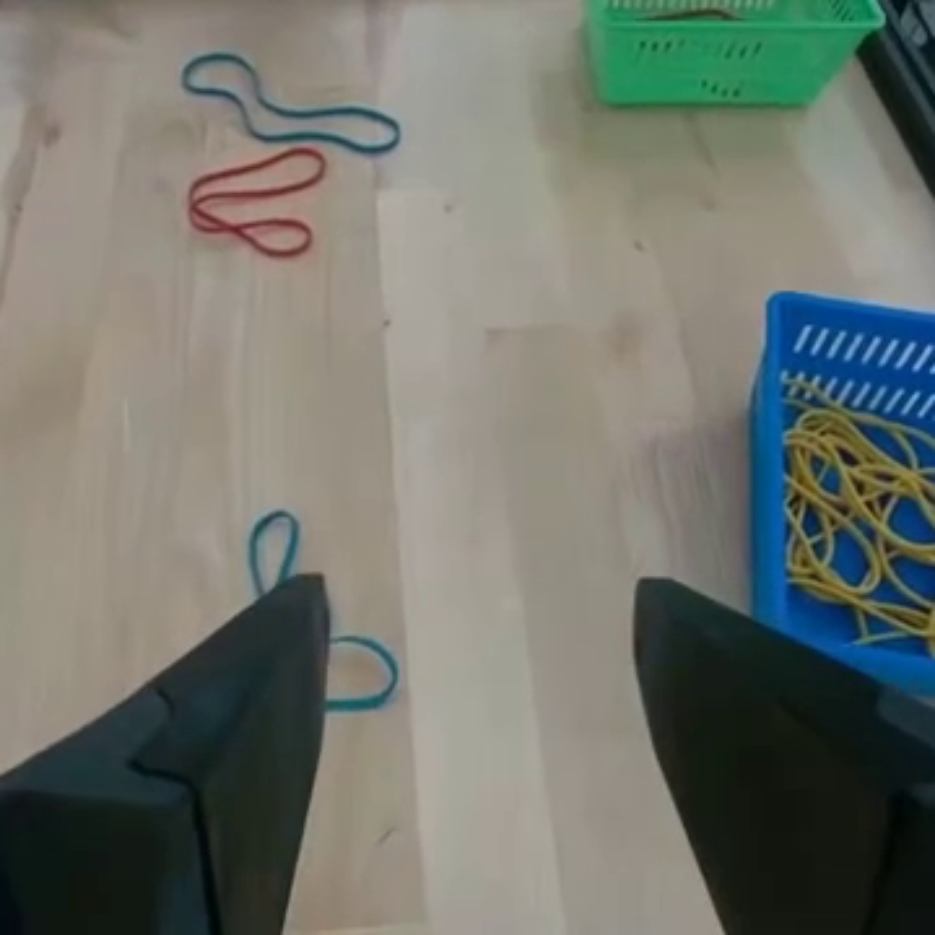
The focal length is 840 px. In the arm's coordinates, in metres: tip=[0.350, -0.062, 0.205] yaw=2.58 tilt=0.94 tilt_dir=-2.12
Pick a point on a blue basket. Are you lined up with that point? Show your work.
Blue basket: at (920, 344)
Where the gripper would land, going straight down: (439, 869)
Error right in the image ≈ 0.199 m
Error up in the image ≈ 0.189 m
Image right, in the arm's axes = (cos(yaw), sin(yaw)) = (cos(2.58), sin(2.58)) = (-0.846, 0.533)
Image up, in the arm's axes = (-sin(yaw), cos(yaw)) = (-0.533, -0.846)
Move = error right × image right + error up × image up = 0.199 × (-0.846, 0.533) + 0.189 × (-0.533, -0.846) = (-0.269, -0.054) m
New position = tip + move = (0.350, -0.062) + (-0.269, -0.054) = (0.081, -0.116) m
Distance to move = √((-0.269)² + (-0.054)²) = 0.274 m
Lined up (within 0.02 m)? 0.274 ≥ 0.02, so no
